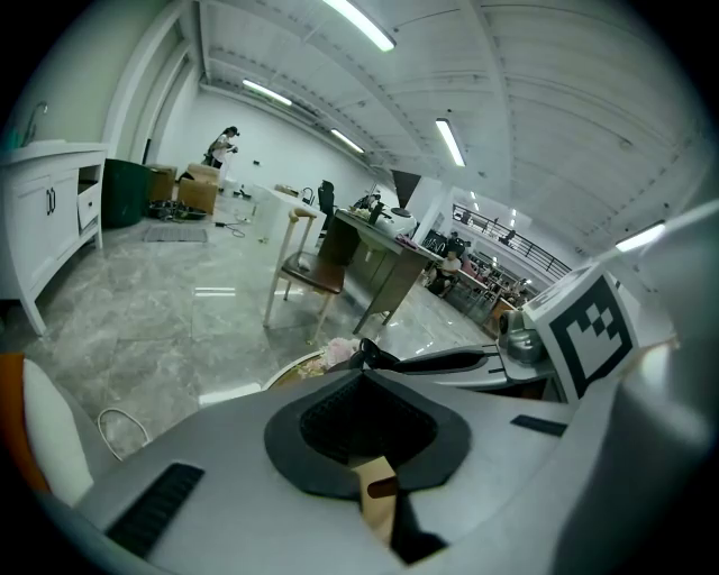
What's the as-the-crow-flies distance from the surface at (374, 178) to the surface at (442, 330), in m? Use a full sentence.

Measured point to point, the surface at (374, 178) and the surface at (442, 330) are 5.245m apart.

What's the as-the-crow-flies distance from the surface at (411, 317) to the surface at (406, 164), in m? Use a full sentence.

Measured point to point, the surface at (411, 317) and the surface at (406, 164) are 4.379m apart.

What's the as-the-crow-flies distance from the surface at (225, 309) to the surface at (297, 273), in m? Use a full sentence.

Measured point to point, the surface at (225, 309) and the surface at (297, 273) are 0.557m apart.

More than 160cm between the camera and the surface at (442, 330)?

Yes

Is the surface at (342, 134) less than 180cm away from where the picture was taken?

No

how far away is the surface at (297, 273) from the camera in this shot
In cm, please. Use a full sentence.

Relative to the camera, the surface at (297, 273) sits at a depth of 79.5cm.

